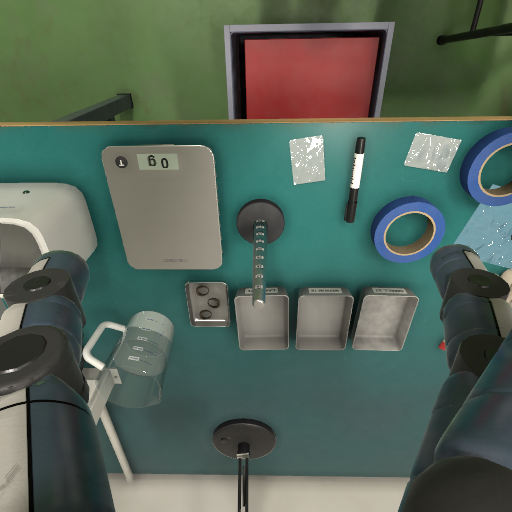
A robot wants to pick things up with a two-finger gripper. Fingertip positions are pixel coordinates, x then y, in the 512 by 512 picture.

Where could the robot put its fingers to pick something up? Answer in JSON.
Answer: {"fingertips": [[331, 296], [332, 277]]}

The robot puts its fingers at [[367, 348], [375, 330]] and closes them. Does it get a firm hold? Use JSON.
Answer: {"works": true}

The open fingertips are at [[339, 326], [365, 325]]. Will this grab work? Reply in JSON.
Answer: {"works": false, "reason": "blocked"}

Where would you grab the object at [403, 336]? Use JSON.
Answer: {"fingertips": [[391, 315], [422, 298]]}

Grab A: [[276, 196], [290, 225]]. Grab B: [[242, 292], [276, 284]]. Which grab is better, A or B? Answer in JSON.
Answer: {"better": "B", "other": "slips"}

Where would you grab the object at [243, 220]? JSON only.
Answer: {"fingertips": [[243, 287], [274, 288]]}

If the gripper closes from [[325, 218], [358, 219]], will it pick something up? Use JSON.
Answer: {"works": false, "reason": "off_balance"}

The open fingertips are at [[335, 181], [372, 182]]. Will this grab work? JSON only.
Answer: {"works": true}

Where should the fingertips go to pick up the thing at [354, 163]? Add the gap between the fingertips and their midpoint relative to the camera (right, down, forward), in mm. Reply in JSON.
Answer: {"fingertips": [[342, 180], [365, 180]], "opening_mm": 35, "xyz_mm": [154, -118, 543]}

